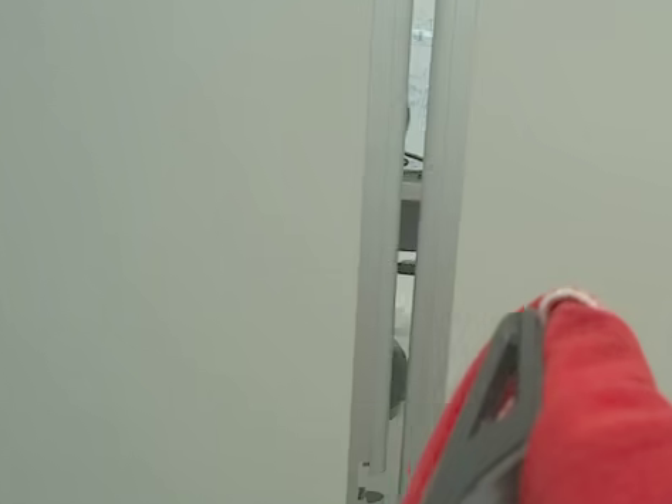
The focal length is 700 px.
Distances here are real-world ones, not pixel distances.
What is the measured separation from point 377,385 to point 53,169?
1.021 feet

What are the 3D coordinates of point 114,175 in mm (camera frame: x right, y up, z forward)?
(-169, 60, 616)

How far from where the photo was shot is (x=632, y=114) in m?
0.61

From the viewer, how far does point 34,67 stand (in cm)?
61.0

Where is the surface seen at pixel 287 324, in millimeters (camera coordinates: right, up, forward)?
(-38, -63, 626)

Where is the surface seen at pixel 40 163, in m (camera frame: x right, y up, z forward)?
(-0.221, 0.067, 0.614)

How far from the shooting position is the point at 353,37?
0.61 meters

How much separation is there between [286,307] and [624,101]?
1.176ft

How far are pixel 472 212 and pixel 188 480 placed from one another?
334 millimetres

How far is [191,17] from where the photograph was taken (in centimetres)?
61.0

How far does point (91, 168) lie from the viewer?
0.61 meters

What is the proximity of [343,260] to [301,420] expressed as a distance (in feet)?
0.47

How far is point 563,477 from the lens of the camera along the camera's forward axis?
6.7 centimetres

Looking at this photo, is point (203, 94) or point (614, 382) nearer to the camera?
point (614, 382)

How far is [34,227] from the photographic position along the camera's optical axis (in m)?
0.62

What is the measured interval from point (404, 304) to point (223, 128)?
0.21 m

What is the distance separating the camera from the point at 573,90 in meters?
0.61

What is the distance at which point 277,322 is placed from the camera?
62.6cm

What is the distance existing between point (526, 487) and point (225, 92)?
1.890ft

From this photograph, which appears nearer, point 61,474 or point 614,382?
point 614,382
